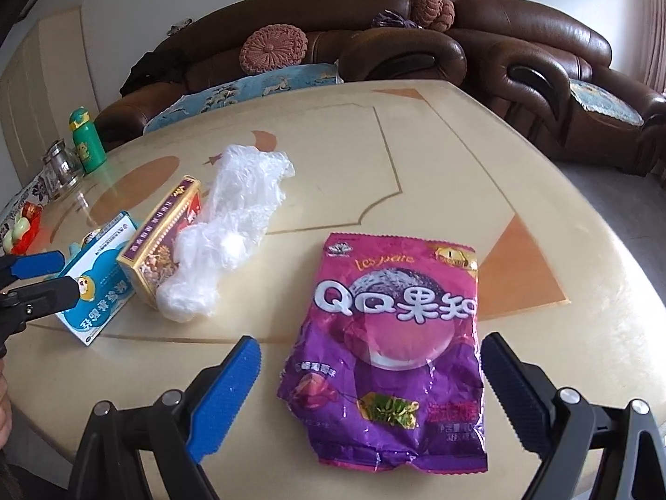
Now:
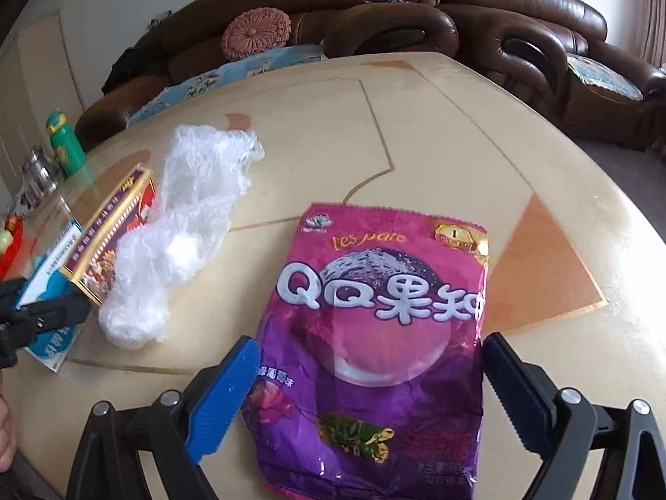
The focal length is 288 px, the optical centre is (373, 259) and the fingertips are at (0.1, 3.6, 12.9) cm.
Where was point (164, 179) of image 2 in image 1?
[216, 187]
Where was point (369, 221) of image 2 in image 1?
[382, 246]
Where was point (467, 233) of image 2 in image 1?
[460, 253]
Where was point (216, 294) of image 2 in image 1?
[256, 282]
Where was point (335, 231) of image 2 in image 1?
[357, 255]
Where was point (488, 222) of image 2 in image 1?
[475, 240]
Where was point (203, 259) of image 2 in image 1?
[249, 253]
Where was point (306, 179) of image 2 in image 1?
[328, 196]
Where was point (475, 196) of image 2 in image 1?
[466, 217]
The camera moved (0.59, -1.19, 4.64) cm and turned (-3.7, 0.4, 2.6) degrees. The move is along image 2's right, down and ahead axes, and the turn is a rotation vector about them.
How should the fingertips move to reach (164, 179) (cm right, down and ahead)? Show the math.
In image 1: (216, 187)
Lens distortion: too large to triangulate
Depth by eye ≈ 13.5 cm
Right of the camera ≈ -12.7 cm
Down from the camera ≈ -4.9 cm
Offset = (right, down, depth) - fingertips = (-12.7, -4.9, 13.5) - (0.1, 3.6, 12.9) = (-12.8, -8.5, 0.6) cm
Would closing now pinch that exact spot? no
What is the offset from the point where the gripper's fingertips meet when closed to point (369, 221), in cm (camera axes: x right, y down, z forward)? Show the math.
In image 1: (382, 246)
Lens distortion: small
Without the rotation = (382, 246) rotated by (3.7, -0.4, -2.6) degrees = (379, 227)
Parallax in x = 379 - 369 = 10 px
Pixels from centre = 379 - 373 = 6 px
Depth = (focal length · move right - pixels from centre · move ahead) / parallax = (288 · 0.59 - 6 · 4.64) / 10 = (169.92 - 27.84) / 10 = 142.08 / 10 = 14.2 cm
Right of the camera = (x - centre x) · depth / focal length = (369 - 373) · 14.2 / 288 = -0.2 cm
Down from the camera = (y - centre y) · depth / focal length = (221 - 259) · 14.2 / 288 = -1.9 cm
Offset = (right, down, depth) - fingertips = (-0.2, -1.9, 14.2) - (0.1, 3.6, 12.9) = (-0.3, -5.5, 1.3) cm
Would closing now pinch that exact spot? no
